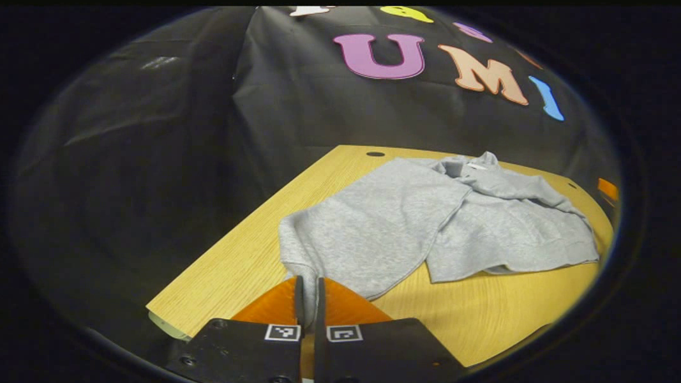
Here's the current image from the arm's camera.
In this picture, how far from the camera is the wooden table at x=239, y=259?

It's 20 centimetres away.

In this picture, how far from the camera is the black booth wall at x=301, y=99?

It's 65 centimetres away.

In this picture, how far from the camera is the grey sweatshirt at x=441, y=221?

It's 22 centimetres away.

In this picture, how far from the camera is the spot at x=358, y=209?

It's 27 centimetres away.

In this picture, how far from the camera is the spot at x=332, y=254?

It's 19 centimetres away.

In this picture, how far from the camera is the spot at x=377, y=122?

It's 67 centimetres away.

